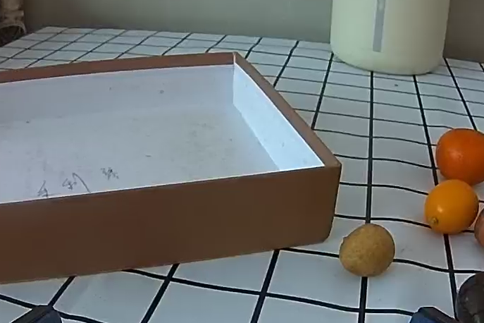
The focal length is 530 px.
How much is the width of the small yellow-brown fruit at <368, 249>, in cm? 3 cm
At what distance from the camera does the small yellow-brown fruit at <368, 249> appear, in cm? 24 cm
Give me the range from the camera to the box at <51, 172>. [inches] 13 in
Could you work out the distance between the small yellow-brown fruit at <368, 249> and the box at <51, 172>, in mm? 213 mm
